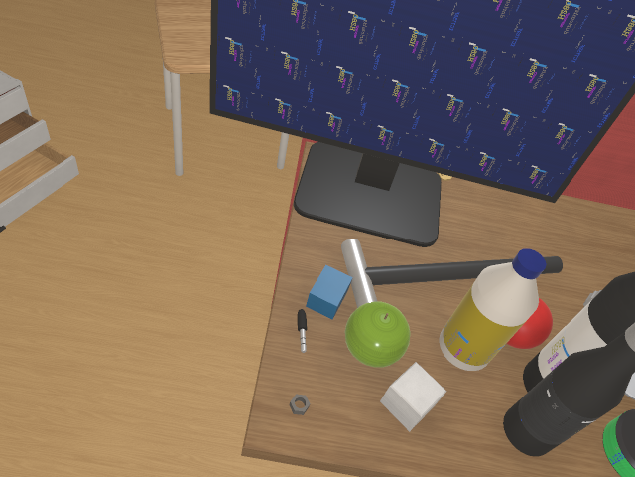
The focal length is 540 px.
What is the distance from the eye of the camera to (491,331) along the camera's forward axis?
595 mm

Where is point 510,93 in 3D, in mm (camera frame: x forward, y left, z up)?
(663, -239, 178)

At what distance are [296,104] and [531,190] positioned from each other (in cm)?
35.6

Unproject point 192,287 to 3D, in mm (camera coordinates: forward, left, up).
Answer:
(1660, 385, -152)

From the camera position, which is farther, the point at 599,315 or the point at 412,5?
the point at 412,5

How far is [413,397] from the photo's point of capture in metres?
0.58

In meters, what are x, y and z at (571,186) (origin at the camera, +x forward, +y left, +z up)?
(1.152, -0.547, 0.112)

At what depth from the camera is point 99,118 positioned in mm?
2070

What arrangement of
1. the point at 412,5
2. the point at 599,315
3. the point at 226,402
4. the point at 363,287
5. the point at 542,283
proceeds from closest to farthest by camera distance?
1. the point at 599,315
2. the point at 412,5
3. the point at 363,287
4. the point at 542,283
5. the point at 226,402

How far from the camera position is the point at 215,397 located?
1452mm

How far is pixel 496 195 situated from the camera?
88.4 cm

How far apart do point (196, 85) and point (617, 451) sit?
6.885ft

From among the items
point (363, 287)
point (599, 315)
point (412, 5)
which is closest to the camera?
point (599, 315)

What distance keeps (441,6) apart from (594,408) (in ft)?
1.47

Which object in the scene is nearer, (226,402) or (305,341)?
(305,341)

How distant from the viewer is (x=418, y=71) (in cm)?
66.4

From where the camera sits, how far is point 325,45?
0.66m

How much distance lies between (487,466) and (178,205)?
1480mm

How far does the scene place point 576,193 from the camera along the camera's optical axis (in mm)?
1165

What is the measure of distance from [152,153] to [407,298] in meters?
1.53

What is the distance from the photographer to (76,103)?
2103mm

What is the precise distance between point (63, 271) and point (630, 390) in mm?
1498
